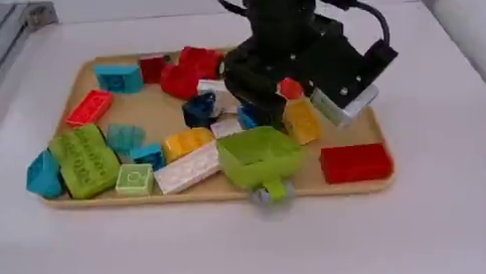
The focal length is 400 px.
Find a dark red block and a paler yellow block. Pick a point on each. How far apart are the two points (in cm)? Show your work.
Dark red block: at (368, 161), depth ≈ 39.8 cm
Paler yellow block: at (178, 144), depth ≈ 43.3 cm
Gap in the image plane ≈ 19.7 cm
Depth gap = 43.3 − 39.8 = 3.5 cm
Total distance = √(gap in the image plane² + depth gap²) = √(19.7² + 3.5²) = 20.0 cm
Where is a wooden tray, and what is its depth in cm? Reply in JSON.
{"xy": [151, 109], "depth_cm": 50.5}
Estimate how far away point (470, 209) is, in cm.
38.3
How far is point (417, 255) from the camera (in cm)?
35.3
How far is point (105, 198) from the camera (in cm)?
39.7
